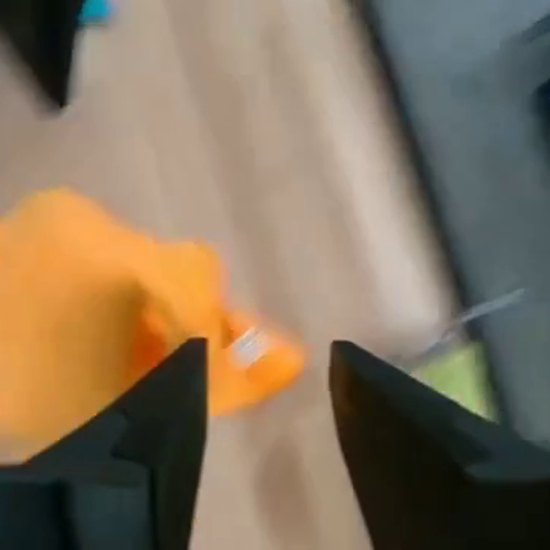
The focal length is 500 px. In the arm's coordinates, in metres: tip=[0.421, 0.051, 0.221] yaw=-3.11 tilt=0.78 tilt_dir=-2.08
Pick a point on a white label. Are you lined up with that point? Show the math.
White label: pixel (246, 349)
Going straight down, the gripper lands at: (79, 399)
Gap right in the image ≈ 0.114 m
Gap up in the image ≈ 0.037 m
Image right, in the arm's axes = (cos(yaw), sin(yaw)) = (cos(-3.11), sin(-3.11)) = (-1.000, -0.032)
Image up, in the arm's axes = (-sin(yaw), cos(yaw)) = (0.032, -1.000)
Move = gap right · image right + gap up · image up = 0.114 · (-1.000, -0.032) + 0.037 · (0.032, -1.000) = (-0.113, -0.041) m
Goal = tip + move = (0.421, 0.051) + (-0.113, -0.041) = (0.308, 0.010) m
Length of the move = √((-0.113)² + (-0.041)²) = 0.120 m
Lined up (within 0.02 m)? 0.120 ≥ 0.02, so no
